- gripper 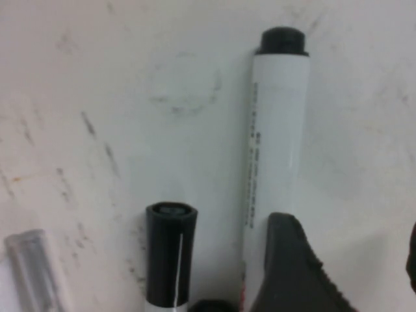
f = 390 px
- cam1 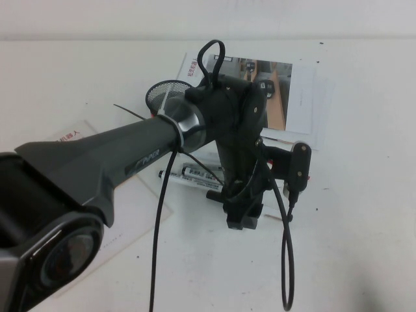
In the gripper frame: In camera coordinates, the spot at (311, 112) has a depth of 12.6 cm.
